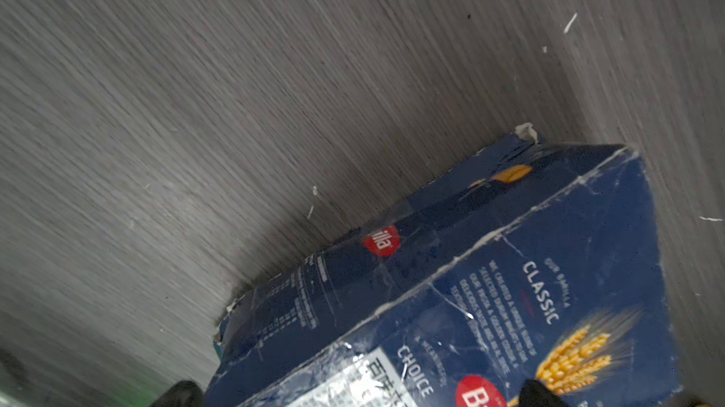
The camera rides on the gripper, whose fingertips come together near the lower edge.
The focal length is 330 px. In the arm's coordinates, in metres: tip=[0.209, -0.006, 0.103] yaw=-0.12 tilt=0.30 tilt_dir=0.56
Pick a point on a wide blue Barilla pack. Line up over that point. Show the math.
Wide blue Barilla pack: at (457, 314)
Where the gripper would land: (337, 349)
Error right in the image: about 0.045 m
Error up in the image: about 0.008 m
Image right, in the arm's axes = (cos(yaw), sin(yaw)) = (cos(-0.12), sin(-0.12)) = (0.993, -0.120)
Image up, in the arm's axes = (-sin(yaw), cos(yaw)) = (0.120, 0.993)
Move = error right * image right + error up * image up = 0.045 * (0.993, -0.120) + 0.008 * (0.120, 0.993) = (0.046, 0.003) m
Goal = tip + move = (0.209, -0.006) + (0.046, 0.003) = (0.255, -0.003) m
Length of the move = sqrt(0.046^2 + 0.003^2) = 0.046 m
Already lined up (within 0.02 m)? 0.046 >= 0.02, so no
